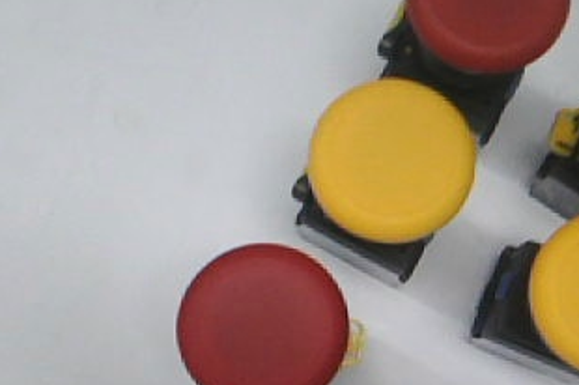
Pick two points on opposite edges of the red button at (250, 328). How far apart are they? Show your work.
Physical size: about 3.8 cm
Endpoints: (178, 328), (348, 328)
Apparent size = 348 - 178 = 170 px
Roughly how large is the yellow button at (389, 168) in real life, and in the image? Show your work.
Physical size: about 3.7 cm
Endpoints: (366, 238), (417, 84)
Apparent size = sqrt((417 - 366)^2 + (238 - 84)^2) = 162 px
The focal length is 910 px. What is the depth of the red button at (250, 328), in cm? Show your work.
Distance from the camera = focal length * physical size / apparent size = 910 * 3.8 / 170 = 20.3 cm
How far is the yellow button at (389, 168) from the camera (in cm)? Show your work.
Distance from the camera = focal length * physical size / apparent size = 910 * 3.7 / 162 = 20.8 cm
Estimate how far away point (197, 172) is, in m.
0.282
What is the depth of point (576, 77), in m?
0.288
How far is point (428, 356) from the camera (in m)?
0.277
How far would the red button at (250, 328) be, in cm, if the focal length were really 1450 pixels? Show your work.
Distance from the camera = focal length * physical size / apparent size = 1450 * 3.8 / 170 = 32.4 cm
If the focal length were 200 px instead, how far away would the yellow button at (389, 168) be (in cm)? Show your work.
Distance from the camera = focal length * physical size / apparent size = 200 * 3.7 / 162 = 4.6 cm
